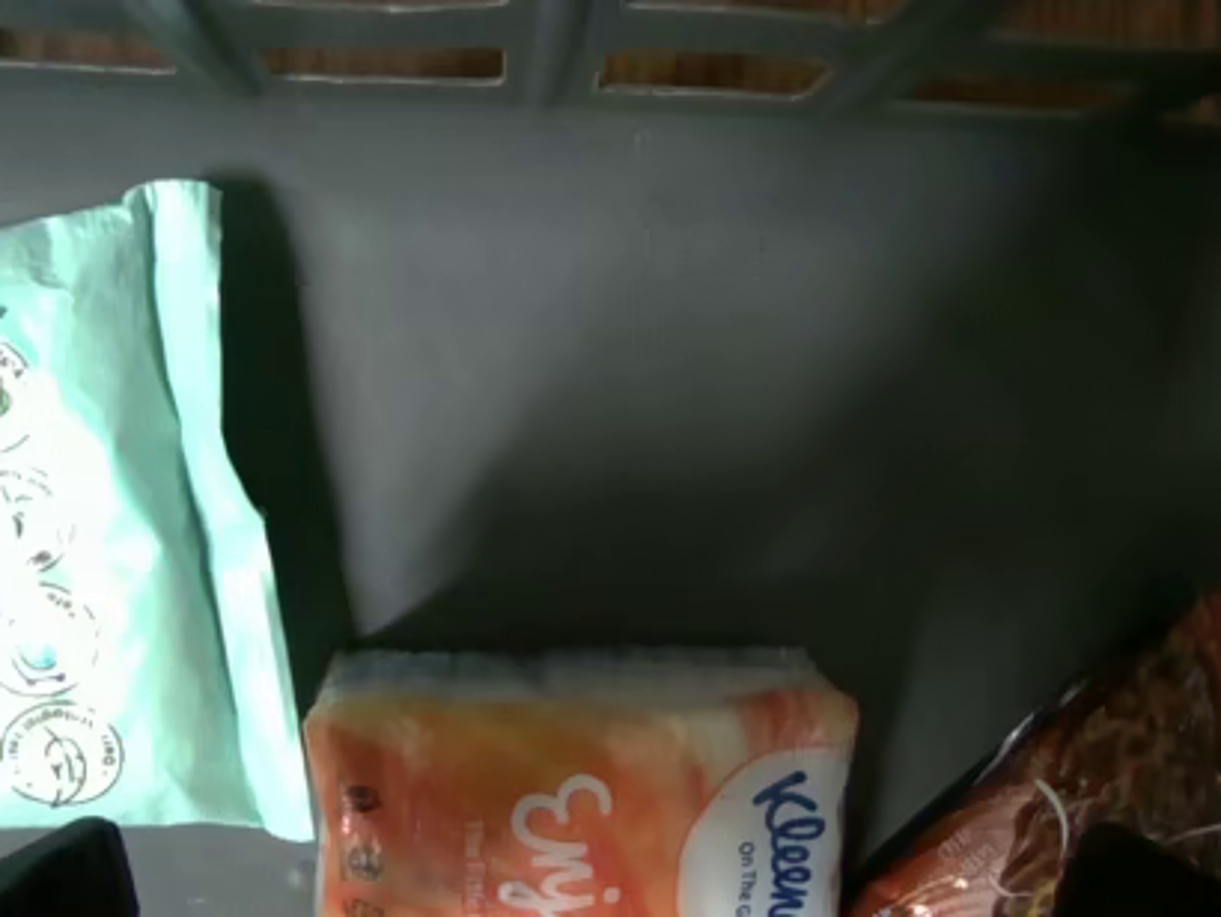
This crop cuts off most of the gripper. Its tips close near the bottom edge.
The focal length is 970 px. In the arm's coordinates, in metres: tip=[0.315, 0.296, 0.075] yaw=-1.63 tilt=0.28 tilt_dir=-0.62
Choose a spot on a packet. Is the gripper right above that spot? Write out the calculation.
Packet: at (576, 802)
Going straight down, the gripper lands at: (547, 757)
Error right in the image ≈ 0.003 m
Error up in the image ≈ -0.006 m
Image right, in the arm's axes = (cos(yaw), sin(yaw)) = (cos(-1.63), sin(-1.63)) = (-0.059, -0.998)
Image up, in the arm's axes = (-sin(yaw), cos(yaw)) = (0.998, -0.059)
Move = error right · image right + error up · image up = 0.003 · (-0.059, -0.998) + (-0.006) · (0.998, -0.059) = (-0.006, -0.003) m
Target = tip + move = (0.315, 0.296) + (-0.006, -0.003) = (0.309, 0.293) m
Distance to move = √((-0.006)² + (-0.003)²) = 0.007 m
Lined up (within 0.02 m)? 0.007 < 0.02, so yes
